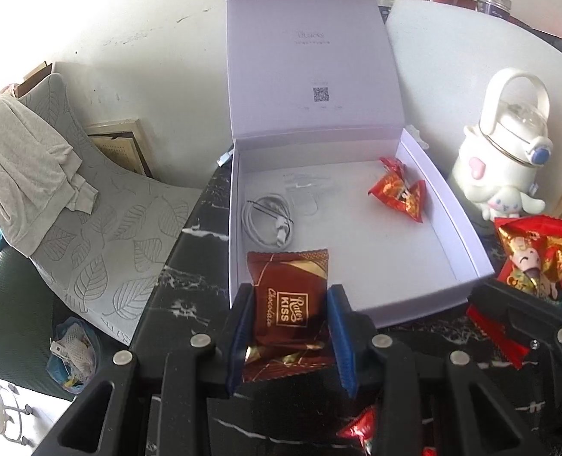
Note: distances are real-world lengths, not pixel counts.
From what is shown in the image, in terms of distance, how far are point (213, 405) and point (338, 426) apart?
4.10 inches

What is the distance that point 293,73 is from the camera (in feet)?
0.945

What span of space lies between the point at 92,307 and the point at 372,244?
0.657 metres

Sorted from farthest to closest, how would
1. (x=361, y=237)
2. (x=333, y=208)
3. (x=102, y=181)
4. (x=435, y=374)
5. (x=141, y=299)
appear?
1. (x=102, y=181)
2. (x=141, y=299)
3. (x=333, y=208)
4. (x=361, y=237)
5. (x=435, y=374)

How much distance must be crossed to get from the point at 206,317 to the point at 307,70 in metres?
0.305

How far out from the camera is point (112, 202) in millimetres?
687

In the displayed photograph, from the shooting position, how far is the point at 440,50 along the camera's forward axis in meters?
0.241

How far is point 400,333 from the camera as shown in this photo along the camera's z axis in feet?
0.688

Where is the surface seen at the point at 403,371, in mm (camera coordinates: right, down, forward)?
(35, 42, 62)

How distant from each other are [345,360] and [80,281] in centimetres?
72.9

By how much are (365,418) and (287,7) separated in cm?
46.9

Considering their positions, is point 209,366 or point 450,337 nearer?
point 209,366

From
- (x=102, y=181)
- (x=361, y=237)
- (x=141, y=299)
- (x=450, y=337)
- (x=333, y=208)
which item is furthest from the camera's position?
(x=102, y=181)

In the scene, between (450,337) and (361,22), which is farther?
(361,22)

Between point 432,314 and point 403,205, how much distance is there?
0.124m

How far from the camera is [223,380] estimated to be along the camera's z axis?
0.221 ft

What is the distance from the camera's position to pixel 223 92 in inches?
22.62

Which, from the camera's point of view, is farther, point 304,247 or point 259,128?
point 259,128

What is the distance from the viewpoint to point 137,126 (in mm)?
708

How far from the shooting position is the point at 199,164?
2.597 feet

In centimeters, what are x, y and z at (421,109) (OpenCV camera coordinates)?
(19.1, -16.1, 29.7)

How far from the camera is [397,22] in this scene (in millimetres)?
265

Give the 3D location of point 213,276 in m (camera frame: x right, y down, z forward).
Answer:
(-0.069, 0.049, 0.259)
